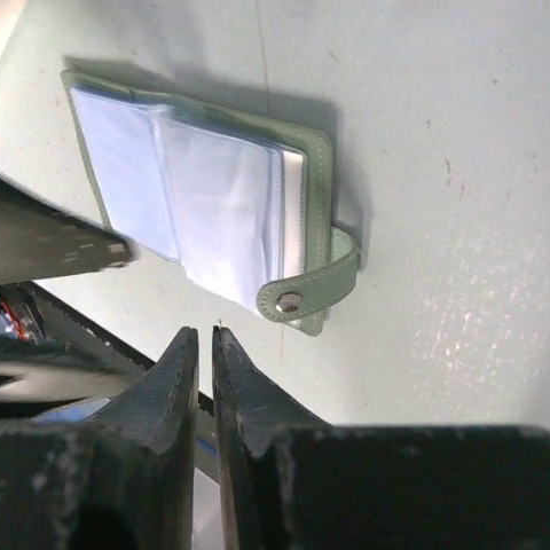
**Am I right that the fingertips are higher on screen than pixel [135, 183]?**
nope

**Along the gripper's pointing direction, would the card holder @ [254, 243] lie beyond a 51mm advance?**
yep

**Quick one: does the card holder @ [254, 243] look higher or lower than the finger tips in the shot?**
higher

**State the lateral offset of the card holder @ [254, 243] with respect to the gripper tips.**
right: 22mm

